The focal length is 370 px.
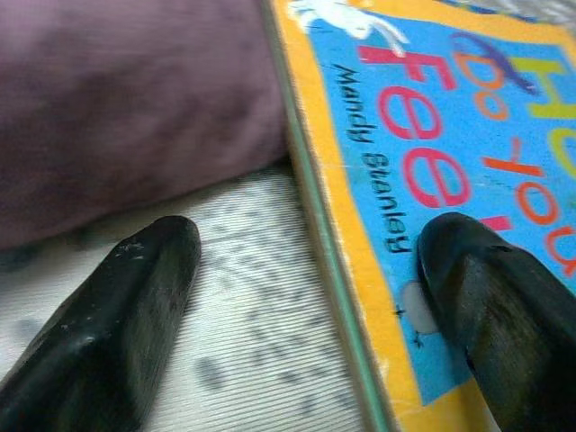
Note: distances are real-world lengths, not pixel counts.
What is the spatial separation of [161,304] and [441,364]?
0.067 m

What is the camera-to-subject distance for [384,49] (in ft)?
0.443

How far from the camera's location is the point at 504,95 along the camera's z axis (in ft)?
0.491

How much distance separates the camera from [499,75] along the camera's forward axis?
156 mm

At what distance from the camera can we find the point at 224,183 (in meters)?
0.121

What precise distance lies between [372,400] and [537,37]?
0.652 feet

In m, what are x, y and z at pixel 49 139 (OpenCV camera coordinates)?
(-0.048, -0.015, 0.072)

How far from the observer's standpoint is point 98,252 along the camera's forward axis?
0.337 ft

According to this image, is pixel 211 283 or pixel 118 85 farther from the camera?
pixel 211 283

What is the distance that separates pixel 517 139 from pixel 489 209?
41 millimetres

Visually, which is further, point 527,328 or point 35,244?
point 35,244

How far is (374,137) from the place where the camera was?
0.374 feet

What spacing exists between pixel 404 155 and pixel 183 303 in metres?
0.079

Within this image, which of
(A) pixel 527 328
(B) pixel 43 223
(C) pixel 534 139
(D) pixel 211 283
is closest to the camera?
(A) pixel 527 328

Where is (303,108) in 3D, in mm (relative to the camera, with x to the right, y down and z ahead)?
(4, -32, 109)

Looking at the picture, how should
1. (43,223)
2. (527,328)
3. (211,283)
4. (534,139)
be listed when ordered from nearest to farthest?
1. (527,328)
2. (43,223)
3. (211,283)
4. (534,139)

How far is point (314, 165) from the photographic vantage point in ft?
0.339

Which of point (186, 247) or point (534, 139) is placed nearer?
point (186, 247)

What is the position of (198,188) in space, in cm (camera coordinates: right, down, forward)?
(-3.0, -0.9, 11.7)

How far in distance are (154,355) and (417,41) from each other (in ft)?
0.473

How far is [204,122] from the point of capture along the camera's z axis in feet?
0.320

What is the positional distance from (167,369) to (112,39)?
76 mm

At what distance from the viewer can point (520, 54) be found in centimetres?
17.0
